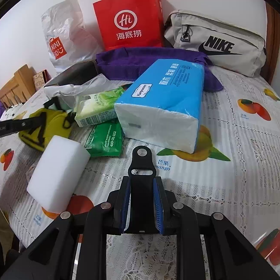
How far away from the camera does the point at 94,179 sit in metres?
0.14

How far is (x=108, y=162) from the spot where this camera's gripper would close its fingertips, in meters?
0.05

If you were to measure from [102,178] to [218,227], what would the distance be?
122 millimetres

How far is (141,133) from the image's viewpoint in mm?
154

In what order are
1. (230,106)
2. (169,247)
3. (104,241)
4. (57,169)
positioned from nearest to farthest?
(104,241)
(169,247)
(57,169)
(230,106)

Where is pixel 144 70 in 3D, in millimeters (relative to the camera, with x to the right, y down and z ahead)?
(9, -146, 253)

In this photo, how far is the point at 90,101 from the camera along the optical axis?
0.18 meters

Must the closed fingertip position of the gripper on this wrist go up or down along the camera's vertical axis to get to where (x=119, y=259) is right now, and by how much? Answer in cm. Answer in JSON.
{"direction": "down", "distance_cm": 6.4}

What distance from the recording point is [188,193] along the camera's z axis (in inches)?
4.57

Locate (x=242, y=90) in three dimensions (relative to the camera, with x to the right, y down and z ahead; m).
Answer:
(0.239, -0.120, 0.227)

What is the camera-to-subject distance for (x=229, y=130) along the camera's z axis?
0.16 meters

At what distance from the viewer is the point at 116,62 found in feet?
1.28

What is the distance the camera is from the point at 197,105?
0.380ft

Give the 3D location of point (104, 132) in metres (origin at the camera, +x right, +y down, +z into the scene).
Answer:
(-0.045, -0.010, 0.166)

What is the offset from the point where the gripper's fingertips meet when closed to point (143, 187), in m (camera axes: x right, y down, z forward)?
(0.000, -0.001, -0.015)

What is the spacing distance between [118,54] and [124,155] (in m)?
0.43

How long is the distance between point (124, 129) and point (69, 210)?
0.12 meters

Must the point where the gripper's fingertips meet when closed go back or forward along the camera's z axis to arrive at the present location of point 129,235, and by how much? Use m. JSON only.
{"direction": "back", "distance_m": 0.029}

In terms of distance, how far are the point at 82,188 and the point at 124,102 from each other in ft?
0.35

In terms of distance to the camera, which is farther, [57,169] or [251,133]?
[251,133]

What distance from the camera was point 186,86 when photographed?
0.13m

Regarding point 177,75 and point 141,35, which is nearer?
point 177,75

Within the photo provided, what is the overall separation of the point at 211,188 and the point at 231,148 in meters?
0.07

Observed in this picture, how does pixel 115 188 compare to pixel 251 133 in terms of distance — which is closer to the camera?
pixel 115 188

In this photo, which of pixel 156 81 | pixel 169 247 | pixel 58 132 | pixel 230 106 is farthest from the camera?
pixel 230 106

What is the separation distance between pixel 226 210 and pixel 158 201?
8.1 cm

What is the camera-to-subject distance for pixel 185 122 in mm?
115
